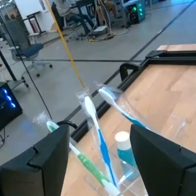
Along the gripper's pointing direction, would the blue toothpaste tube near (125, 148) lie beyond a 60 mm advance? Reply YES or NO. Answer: YES
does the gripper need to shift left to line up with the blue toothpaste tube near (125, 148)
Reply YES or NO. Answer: NO
